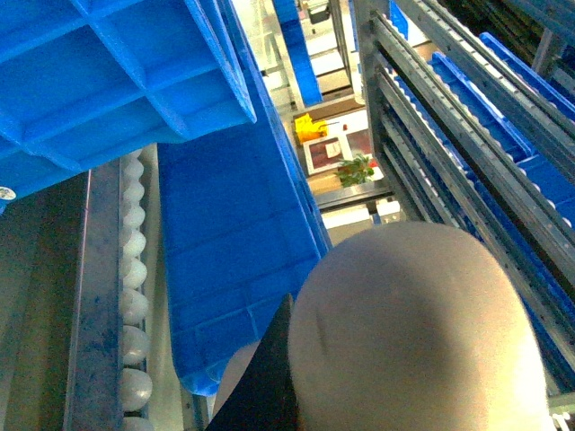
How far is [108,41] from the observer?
0.101m

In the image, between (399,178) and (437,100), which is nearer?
(437,100)

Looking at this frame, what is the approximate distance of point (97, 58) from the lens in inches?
4.24

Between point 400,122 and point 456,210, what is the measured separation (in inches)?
12.89

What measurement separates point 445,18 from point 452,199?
17.22 inches

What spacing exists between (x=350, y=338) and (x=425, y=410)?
0.055 ft

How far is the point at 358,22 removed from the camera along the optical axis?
88.2 cm

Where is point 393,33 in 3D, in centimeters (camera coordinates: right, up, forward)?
(23.9, 46.8, 87.1)

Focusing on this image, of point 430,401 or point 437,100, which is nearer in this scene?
point 430,401

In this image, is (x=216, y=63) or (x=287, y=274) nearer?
(x=216, y=63)

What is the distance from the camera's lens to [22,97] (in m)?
0.115

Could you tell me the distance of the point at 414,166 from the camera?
1.044m

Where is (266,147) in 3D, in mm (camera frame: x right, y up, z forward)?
(-34, 92, 423)

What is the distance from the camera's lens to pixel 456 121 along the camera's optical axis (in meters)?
0.708

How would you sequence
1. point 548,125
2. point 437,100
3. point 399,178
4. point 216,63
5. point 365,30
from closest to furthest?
point 216,63, point 548,125, point 437,100, point 365,30, point 399,178

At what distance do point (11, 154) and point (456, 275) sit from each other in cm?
15.6

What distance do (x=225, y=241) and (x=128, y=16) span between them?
280mm

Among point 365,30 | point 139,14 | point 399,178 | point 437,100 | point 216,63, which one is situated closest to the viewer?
point 139,14

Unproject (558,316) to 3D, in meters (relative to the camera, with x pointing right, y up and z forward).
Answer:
(0.503, -0.174, 0.687)

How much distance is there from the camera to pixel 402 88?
0.978 metres

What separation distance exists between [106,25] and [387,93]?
3.407ft

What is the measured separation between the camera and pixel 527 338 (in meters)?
0.065

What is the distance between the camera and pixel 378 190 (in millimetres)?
1381
